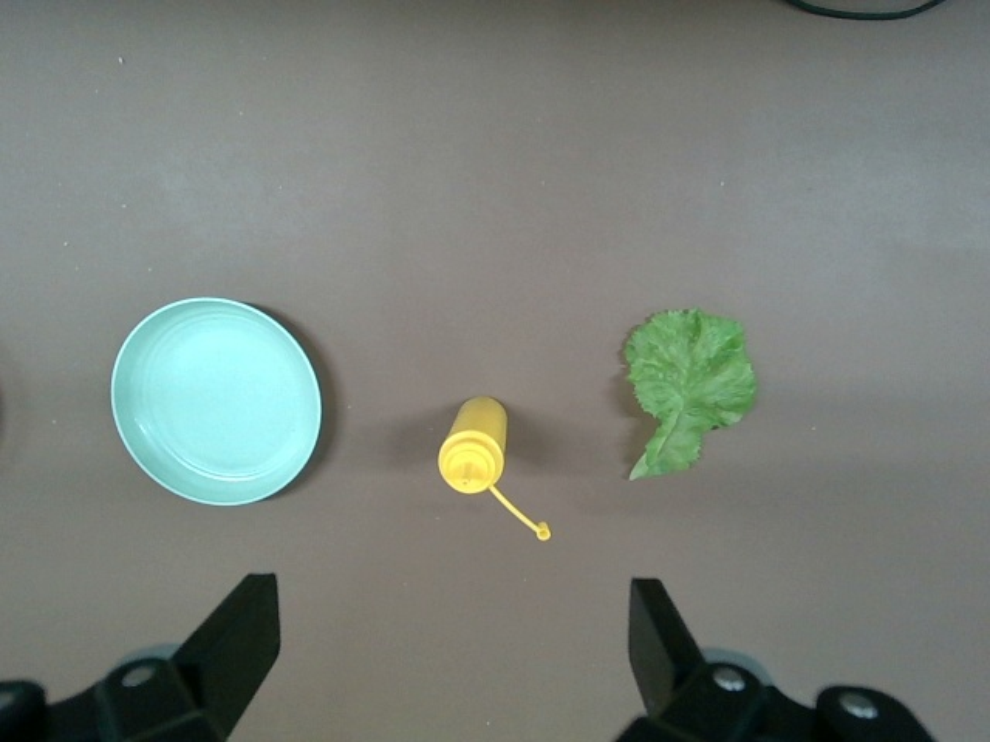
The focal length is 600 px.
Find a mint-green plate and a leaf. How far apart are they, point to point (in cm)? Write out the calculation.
Mint-green plate: pixel (214, 390), depth ≈ 57.2 cm
Leaf: pixel (692, 377), depth ≈ 54.9 cm
Gap in the image plane ≈ 45.0 cm
Depth gap = 57.2 − 54.9 = 2.3 cm
Distance = √(gap in the image plane² + depth gap²) = √(45.0² + 2.3²) = 45.1 cm
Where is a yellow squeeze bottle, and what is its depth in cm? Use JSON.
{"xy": [472, 452], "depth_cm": 42.5}
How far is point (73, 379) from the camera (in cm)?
58.3
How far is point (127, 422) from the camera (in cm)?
56.5
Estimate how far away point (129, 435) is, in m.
0.566
